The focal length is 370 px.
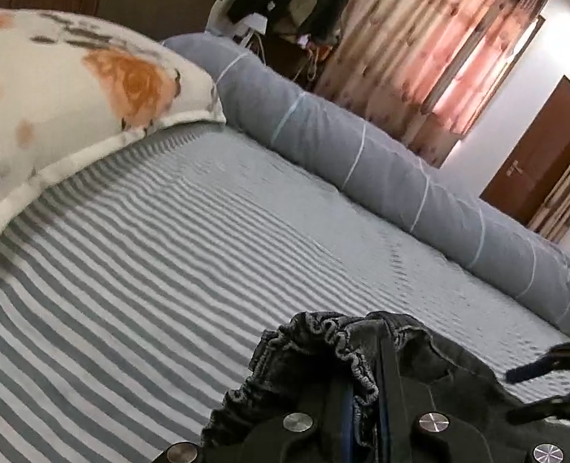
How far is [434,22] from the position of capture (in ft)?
9.148

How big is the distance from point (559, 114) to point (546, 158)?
0.492 metres

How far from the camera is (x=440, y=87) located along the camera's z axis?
9.792 feet

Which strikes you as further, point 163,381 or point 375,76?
point 375,76

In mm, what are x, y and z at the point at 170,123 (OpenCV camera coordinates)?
(-180, -162, 536)

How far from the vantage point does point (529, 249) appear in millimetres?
867

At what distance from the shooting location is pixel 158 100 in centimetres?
46.8

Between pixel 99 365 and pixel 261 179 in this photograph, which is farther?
pixel 261 179

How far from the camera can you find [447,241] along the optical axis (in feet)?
2.774

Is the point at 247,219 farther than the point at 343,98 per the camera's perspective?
No

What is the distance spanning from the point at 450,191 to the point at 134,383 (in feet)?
2.896

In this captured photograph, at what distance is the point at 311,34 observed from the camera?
6.494 feet

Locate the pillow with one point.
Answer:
[16,114]

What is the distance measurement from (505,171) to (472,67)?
1.100m

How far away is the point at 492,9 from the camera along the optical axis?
261.8cm

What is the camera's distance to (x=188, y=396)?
235mm

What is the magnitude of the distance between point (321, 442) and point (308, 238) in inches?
18.62

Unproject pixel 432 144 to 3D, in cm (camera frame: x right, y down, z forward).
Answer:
(132.8, -82.1, 317.4)

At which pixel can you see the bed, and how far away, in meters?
(131, 277), 0.300 meters
